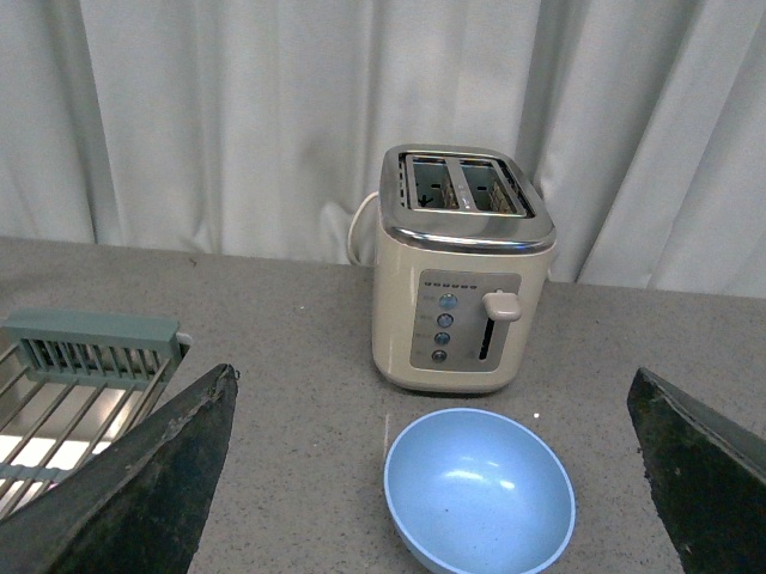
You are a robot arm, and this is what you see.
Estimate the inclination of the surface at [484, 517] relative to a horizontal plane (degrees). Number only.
5
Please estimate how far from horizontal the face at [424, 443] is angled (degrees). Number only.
61
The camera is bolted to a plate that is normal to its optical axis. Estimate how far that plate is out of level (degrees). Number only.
57
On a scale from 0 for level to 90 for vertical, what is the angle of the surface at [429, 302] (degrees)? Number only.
87
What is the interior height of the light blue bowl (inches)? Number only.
2
